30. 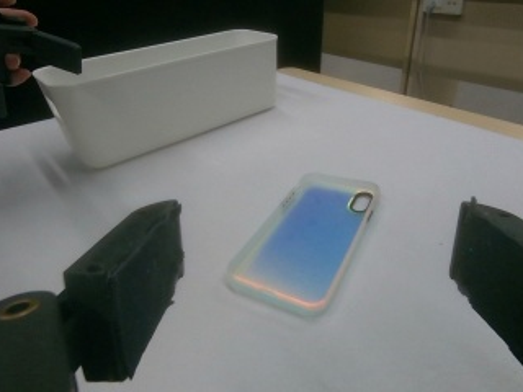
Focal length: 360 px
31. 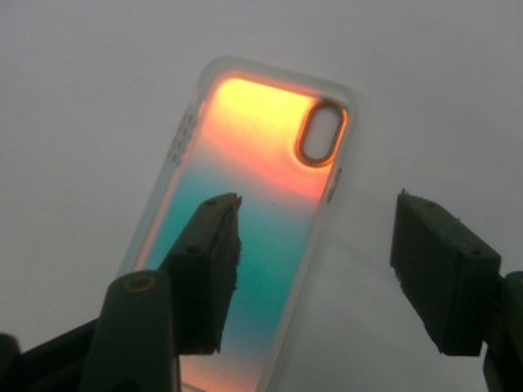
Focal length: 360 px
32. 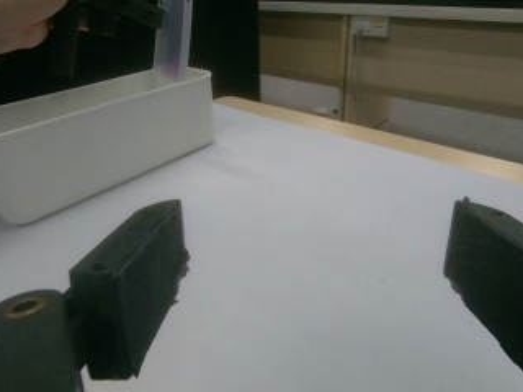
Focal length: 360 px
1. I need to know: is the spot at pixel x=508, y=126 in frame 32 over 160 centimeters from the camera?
Yes.
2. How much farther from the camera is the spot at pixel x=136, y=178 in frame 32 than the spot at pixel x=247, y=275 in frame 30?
18.4 centimeters.
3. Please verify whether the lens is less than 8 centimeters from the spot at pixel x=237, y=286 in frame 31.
No.
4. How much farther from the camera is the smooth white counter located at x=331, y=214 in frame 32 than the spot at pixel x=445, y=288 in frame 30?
12.6 centimeters.
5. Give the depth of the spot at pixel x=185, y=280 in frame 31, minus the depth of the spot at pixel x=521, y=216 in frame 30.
-19.7 centimeters.
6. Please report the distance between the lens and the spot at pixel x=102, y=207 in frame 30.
32.3 centimeters.
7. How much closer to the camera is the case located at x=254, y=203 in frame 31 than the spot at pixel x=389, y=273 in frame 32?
11.2 centimeters.
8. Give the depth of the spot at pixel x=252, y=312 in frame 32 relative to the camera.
25.7 centimeters.
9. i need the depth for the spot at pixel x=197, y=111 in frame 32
46.6 centimeters.
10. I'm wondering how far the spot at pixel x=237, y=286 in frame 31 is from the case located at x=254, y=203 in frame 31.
3.8 centimeters.
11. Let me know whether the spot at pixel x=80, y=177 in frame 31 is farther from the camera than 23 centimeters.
No.
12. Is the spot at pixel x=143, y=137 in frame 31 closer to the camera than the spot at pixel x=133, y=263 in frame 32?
No.
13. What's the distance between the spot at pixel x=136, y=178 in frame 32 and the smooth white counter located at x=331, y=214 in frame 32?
23.6 centimeters.
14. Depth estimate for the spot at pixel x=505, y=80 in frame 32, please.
147.4 centimeters.
